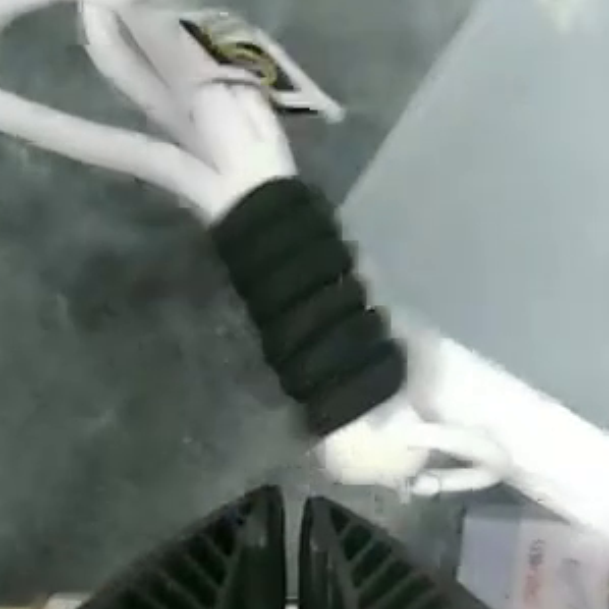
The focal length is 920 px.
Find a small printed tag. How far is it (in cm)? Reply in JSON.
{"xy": [235, 43], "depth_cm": 16.5}
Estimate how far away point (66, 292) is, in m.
0.172
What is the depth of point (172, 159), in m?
0.163
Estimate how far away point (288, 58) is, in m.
0.174
